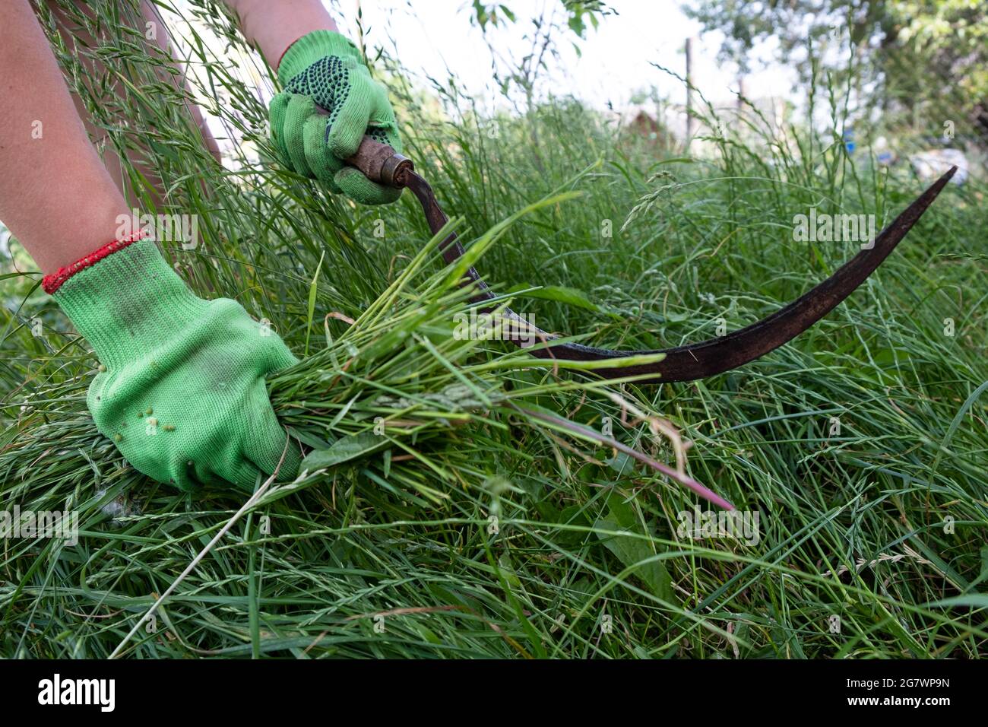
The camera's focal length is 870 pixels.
Input: how wide would u say the green knit glove at column 176, row 372 is
(in millimeters)
Output: 127
Input: Could a parallel gripper set to 10 millimeters close around the wooden tool handle? Write 1 for yes and 0 for no.
Output: 0
Input: The red glove cuff — real length? (in millimeters)
Output: 80
Input: Say the depth of the wooden tool handle. (in millimeters)
Output: 719
Input: In this picture, how far from the camera is the sickle? (in millimeters)
Output: 637
